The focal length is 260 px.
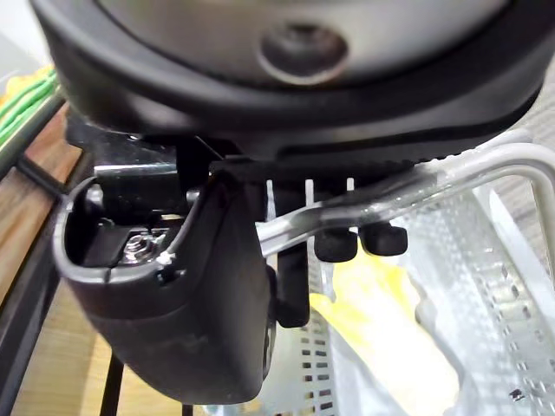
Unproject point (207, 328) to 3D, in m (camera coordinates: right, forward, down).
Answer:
(-0.016, 0.055, 0.024)

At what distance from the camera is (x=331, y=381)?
271 mm

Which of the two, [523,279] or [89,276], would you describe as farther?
[523,279]

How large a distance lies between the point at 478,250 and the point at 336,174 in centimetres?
22.7

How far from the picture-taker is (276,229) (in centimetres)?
10.6

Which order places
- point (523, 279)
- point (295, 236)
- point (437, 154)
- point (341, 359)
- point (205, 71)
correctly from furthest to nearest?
point (341, 359) > point (523, 279) > point (295, 236) > point (437, 154) > point (205, 71)

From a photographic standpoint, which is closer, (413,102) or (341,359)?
(413,102)

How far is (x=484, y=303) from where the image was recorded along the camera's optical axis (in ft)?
0.80

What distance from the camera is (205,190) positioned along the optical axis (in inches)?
2.31

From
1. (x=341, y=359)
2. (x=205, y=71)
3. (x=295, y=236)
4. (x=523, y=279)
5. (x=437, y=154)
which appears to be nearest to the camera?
(x=205, y=71)

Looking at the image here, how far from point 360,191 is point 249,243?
1.99 inches

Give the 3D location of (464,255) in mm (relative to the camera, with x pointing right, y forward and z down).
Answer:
(182, 261, 42)

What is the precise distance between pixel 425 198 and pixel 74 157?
38.8cm

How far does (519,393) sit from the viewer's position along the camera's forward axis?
0.20 m

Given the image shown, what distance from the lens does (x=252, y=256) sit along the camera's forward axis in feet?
0.26

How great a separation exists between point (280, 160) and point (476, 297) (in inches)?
10.92

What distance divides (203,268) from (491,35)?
6.5 cm

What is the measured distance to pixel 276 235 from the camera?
106 millimetres

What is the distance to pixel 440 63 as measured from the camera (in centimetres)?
4.4

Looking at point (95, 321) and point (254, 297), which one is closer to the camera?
point (95, 321)

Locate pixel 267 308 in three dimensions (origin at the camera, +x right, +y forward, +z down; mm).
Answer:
(-5, 94, 34)

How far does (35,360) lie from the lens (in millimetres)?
201

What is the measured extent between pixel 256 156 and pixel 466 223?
25.2 centimetres
